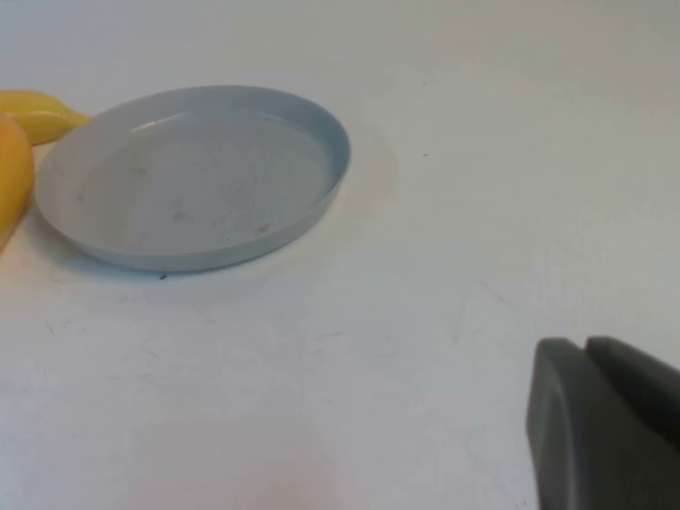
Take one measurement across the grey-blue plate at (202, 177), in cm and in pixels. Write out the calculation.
True size ≈ 19.0 cm
Opposite edges: (37, 203), (348, 155)
Size in the image = √((348 − 37)² + (203 − 155)²) = 315 px
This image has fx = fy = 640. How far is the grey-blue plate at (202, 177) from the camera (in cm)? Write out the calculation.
Distance = focal length × true size ÷ size in the image = 640 × 19.0 ÷ 315 = 38.6 cm
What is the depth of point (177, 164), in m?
0.430
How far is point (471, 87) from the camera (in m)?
0.516
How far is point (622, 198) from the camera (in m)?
0.399
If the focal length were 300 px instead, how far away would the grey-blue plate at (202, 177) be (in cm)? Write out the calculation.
Distance = focal length × true size ÷ size in the image = 300 × 19.0 ÷ 315 = 18.1 cm
